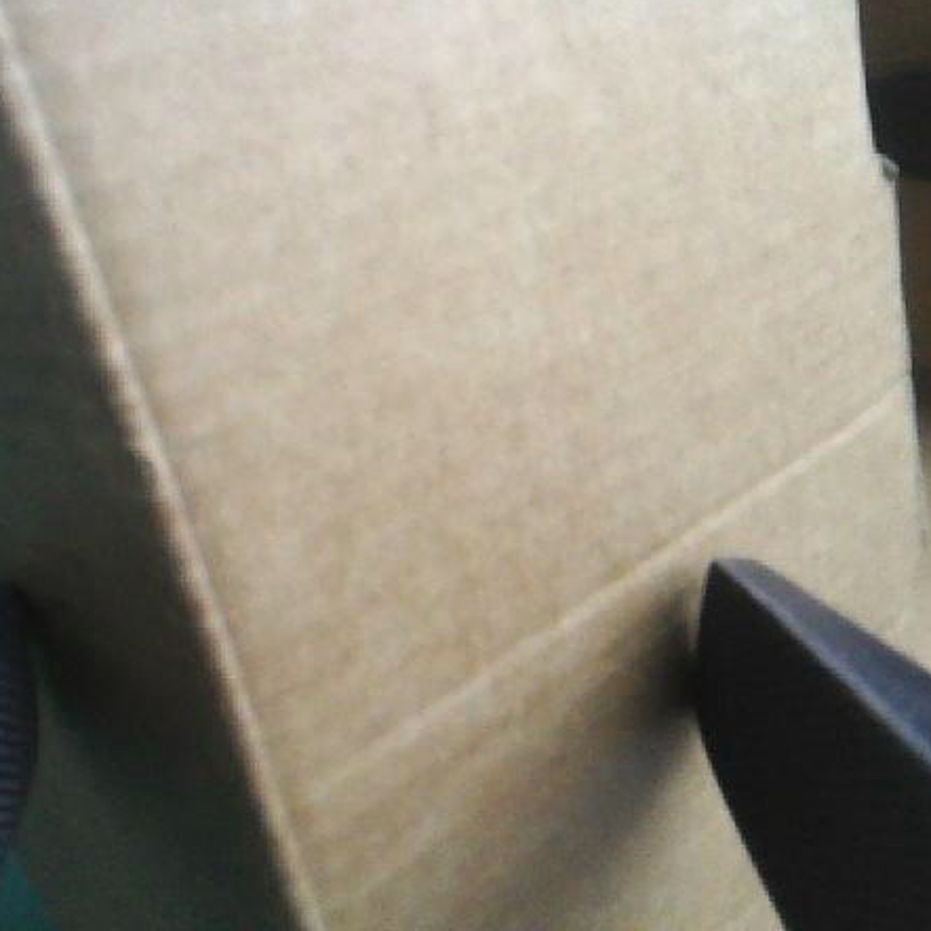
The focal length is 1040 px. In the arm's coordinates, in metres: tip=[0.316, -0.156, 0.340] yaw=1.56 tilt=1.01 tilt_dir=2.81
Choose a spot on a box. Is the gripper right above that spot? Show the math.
Box: at (491, 300)
Where the gripper would land: (370, 646)
Error right in the picture ≈ -0.002 m
Error up in the picture ≈ 0.024 m
Picture right, in the arm's axes = (cos(yaw), sin(yaw)) = (cos(1.56), sin(1.56)) = (0.011, 1.000)
Picture up, in the arm's axes = (-sin(yaw), cos(yaw)) = (-1.000, 0.011)
Move = error right × picture right + error up × picture up = -0.002 × (0.011, 1.000) + 0.024 × (-1.000, 0.011) = (-0.024, -0.002) m
Target = tip + move = (0.316, -0.156) + (-0.024, -0.002) = (0.292, -0.158) m
Distance to move = √((-0.024)² + (-0.002)²) = 0.024 m
Lined up (within 0.02 m)? 0.024 ≥ 0.02, so no
